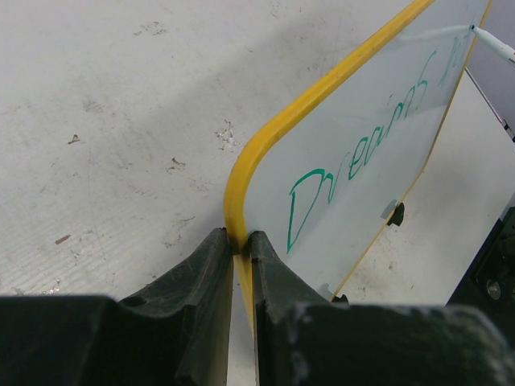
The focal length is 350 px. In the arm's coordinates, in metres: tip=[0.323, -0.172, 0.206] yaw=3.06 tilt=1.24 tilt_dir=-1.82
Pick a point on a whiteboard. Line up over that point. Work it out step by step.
Whiteboard: at (338, 168)
Going straight down, the gripper lands at: (240, 236)
Offset right in the image ≈ 0.062 m
Offset up in the image ≈ 0.046 m
Image right, in the arm's axes = (cos(yaw), sin(yaw)) = (cos(3.06), sin(3.06)) = (-0.997, 0.082)
Image up, in the arm's axes = (-sin(yaw), cos(yaw)) = (-0.082, -0.997)
Move = offset right * image right + offset up * image up = 0.062 * (-0.997, 0.082) + 0.046 * (-0.082, -0.997) = (-0.066, -0.041) m
Goal = tip + move = (0.323, -0.172) + (-0.066, -0.041) = (0.257, -0.213) m
Length of the move = sqrt((-0.066)^2 + (-0.041)^2) = 0.078 m
Lined up before moving (within 0.02 m)? 0.078 >= 0.02, so no
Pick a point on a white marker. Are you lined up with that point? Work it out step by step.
White marker: at (504, 50)
Going straight down, the gripper lands at: (240, 236)
Offset right in the image ≈ 0.240 m
Offset up in the image ≈ 0.184 m
Image right, in the arm's axes = (cos(yaw), sin(yaw)) = (cos(3.06), sin(3.06)) = (-0.997, 0.082)
Image up, in the arm's axes = (-sin(yaw), cos(yaw)) = (-0.082, -0.997)
Move = offset right * image right + offset up * image up = 0.240 * (-0.997, 0.082) + 0.184 * (-0.082, -0.997) = (-0.254, -0.164) m
Goal = tip + move = (0.323, -0.172) + (-0.254, -0.164) = (0.069, -0.336) m
Length of the move = sqrt((-0.254)^2 + (-0.164)^2) = 0.302 m
Lined up (within 0.02 m)? 0.302 >= 0.02, so no
